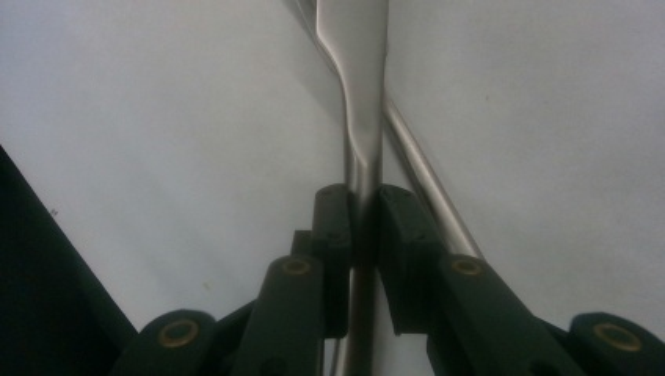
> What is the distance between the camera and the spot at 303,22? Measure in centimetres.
Roughly 12.5 cm from the viewpoint.
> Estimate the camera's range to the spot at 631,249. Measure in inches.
Roughly 4.2 in.
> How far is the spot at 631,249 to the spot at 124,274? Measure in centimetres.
approx 17.8 cm
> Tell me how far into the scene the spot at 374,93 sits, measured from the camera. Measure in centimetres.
8.8 cm from the camera.
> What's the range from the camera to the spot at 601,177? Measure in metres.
0.108 m, roughly.
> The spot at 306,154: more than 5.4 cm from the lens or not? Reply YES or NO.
YES
